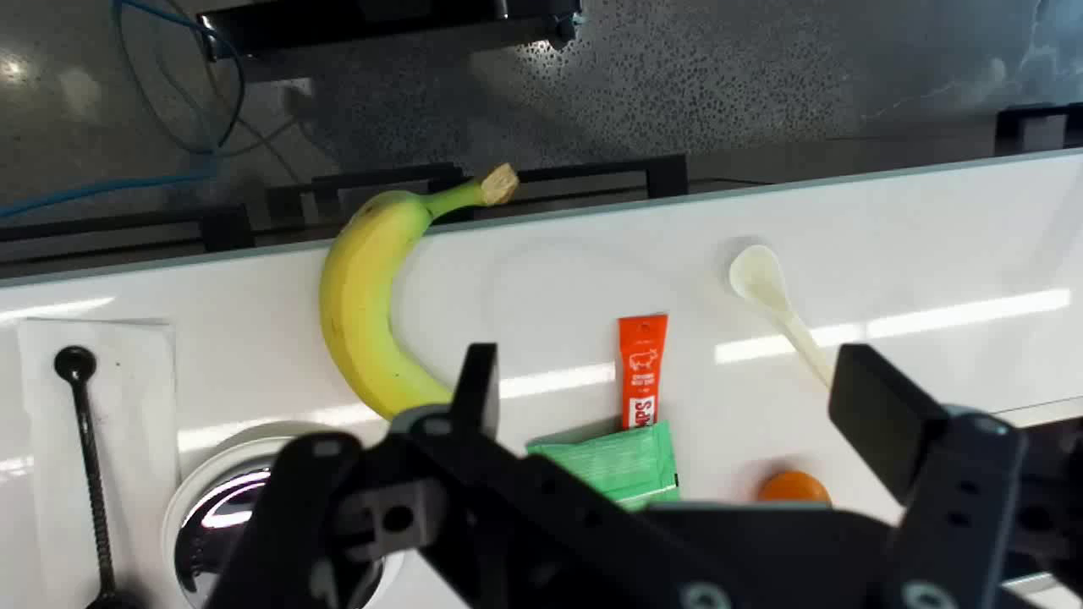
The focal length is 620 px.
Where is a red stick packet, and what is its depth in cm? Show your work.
Location: (641, 338)
Edge pixels: (642, 316), (644, 425)
Apparent span = sqrt((644 - 642)^2 + (425 - 316)^2) = 109 px
True span: about 7.7 cm
Depth = focal length * true span / apparent span = 620 * 7.7 / 109 = 43.8 cm
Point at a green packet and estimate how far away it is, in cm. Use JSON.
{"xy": [618, 464], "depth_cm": 42.7}
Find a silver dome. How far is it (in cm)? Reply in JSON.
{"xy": [224, 515], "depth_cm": 38.6}
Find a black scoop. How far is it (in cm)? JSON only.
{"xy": [90, 474], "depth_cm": 37.8}
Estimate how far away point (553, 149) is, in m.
1.243
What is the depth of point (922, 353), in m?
0.479
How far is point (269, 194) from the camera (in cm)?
116.6
